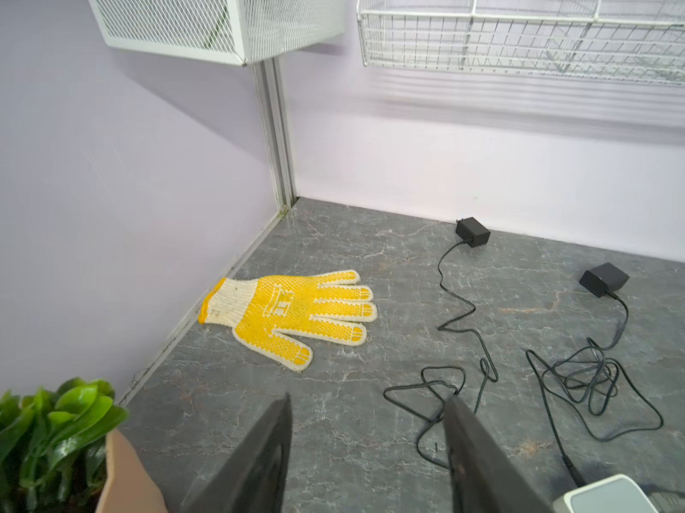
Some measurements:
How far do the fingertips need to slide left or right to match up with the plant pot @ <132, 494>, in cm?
14.6 left

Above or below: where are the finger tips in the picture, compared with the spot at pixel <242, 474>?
Above

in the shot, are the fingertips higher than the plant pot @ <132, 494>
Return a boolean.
True

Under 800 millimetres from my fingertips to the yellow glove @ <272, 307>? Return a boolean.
True

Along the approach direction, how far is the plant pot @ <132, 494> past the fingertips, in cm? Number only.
4.1

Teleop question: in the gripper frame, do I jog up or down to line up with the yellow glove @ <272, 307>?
down

